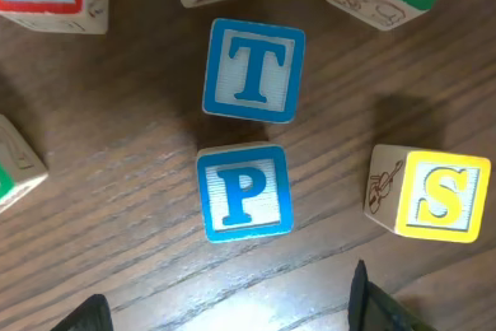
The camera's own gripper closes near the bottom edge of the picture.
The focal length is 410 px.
Give me the in-plane correction for aiming the gripper at the yellow block at (444,194). Report lengths in cm.
Go 7.4 centimetres right and 0.8 centimetres up.
How deep is the yellow block at (444,194) relative to the fingertips, in the gripper's pointing direction (cm)?
Approx. 5.2 centimetres.
